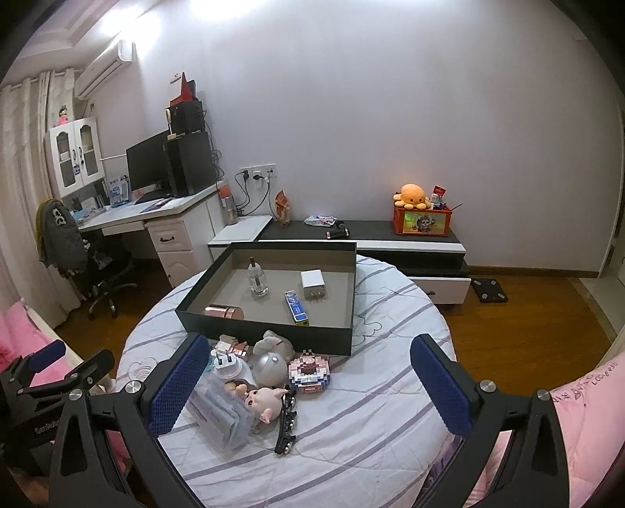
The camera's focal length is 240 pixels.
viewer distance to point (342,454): 7.8 inches
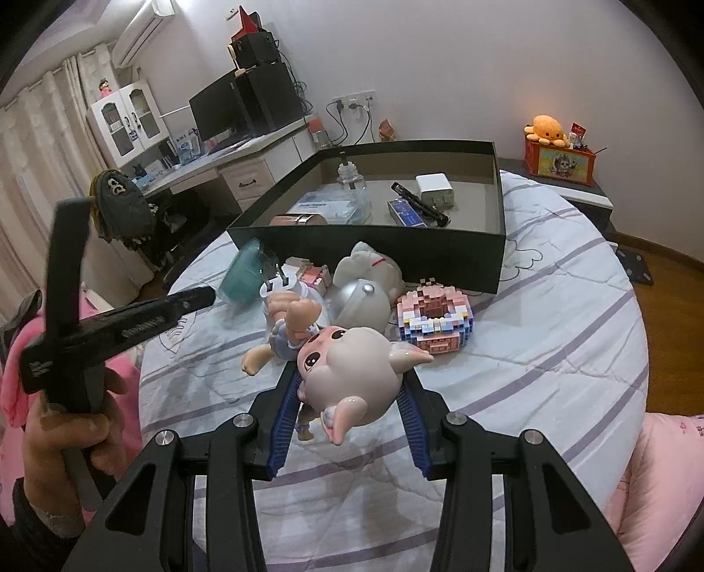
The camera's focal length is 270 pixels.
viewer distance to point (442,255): 7.3 inches
